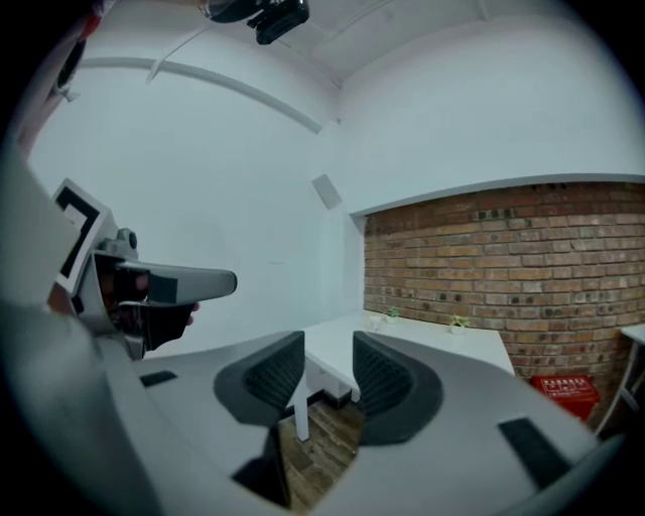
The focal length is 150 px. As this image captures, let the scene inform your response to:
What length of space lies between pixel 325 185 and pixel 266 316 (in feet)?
2.888

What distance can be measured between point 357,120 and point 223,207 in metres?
1.226

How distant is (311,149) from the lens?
40.57 inches

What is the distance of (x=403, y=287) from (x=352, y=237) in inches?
18.08

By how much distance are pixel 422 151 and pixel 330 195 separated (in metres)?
0.628

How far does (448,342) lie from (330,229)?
92.5cm

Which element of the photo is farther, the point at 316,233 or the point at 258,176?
the point at 316,233

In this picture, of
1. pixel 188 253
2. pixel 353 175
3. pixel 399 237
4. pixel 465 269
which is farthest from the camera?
pixel 353 175

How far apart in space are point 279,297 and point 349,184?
2.827 ft

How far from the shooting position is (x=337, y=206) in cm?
103.3

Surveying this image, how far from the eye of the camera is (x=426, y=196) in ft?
2.203

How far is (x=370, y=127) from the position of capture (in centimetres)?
90.8

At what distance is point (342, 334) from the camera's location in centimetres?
63.6

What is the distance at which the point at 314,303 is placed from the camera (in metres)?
0.946

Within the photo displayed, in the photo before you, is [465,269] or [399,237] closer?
[465,269]

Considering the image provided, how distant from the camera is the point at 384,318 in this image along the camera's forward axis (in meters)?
0.793

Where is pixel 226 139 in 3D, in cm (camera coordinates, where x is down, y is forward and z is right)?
(-64.0, 62.8, -55.8)

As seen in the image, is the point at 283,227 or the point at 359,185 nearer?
the point at 283,227

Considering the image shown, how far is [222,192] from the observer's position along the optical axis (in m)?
0.630

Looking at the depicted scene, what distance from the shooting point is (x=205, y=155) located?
0.563m

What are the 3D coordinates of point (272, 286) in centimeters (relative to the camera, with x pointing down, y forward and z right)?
(16.9, 77.5, -29.1)

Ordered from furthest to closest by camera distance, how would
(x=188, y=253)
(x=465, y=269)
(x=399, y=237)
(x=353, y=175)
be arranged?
(x=353, y=175) > (x=399, y=237) > (x=465, y=269) > (x=188, y=253)

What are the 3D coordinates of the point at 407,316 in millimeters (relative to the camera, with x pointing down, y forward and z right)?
(359, 783, 466)
